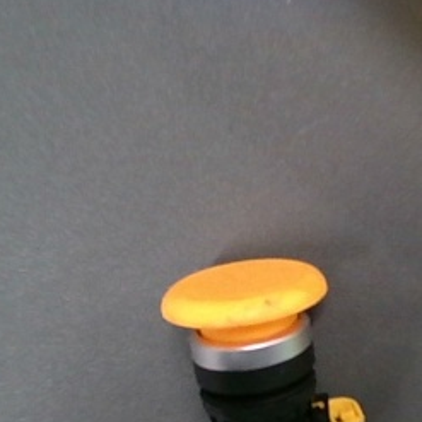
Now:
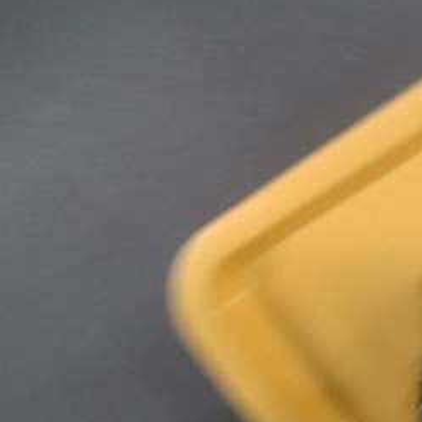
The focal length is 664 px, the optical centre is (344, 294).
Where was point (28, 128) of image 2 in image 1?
out of view
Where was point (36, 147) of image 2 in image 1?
out of view
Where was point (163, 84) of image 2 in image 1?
out of view
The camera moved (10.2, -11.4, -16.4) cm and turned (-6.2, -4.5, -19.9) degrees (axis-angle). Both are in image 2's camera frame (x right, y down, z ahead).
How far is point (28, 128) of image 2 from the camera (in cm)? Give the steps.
Same point in image 1: out of view, so can't triangulate
Depth ≈ 28.9 cm
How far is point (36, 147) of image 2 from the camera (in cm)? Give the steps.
Same point in image 1: out of view, so can't triangulate
Depth ≈ 29.1 cm
